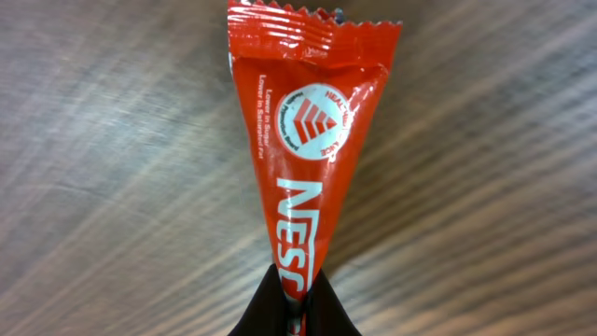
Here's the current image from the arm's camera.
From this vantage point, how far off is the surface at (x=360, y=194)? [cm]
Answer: 8 cm
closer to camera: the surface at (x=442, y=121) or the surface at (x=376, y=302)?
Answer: the surface at (x=442, y=121)
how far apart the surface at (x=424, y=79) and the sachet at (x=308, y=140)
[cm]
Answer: 3 cm
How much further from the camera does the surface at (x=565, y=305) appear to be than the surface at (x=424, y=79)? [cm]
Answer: 2 cm
